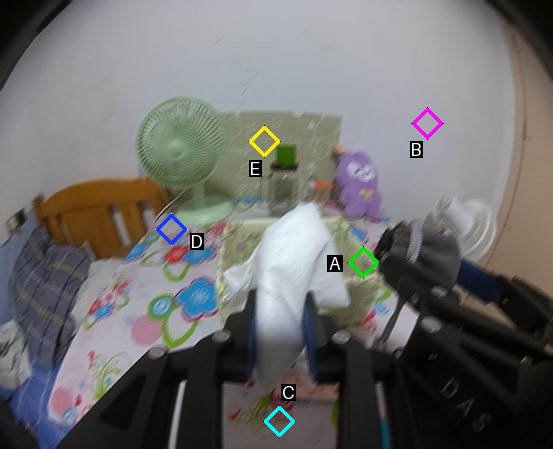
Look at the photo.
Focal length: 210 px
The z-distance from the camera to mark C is 0.17 meters.
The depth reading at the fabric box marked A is 0.27 meters.
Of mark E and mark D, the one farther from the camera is mark E.
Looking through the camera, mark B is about 0.55 meters away.
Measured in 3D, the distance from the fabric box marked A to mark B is 0.70 meters.
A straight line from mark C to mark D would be 0.50 meters long.
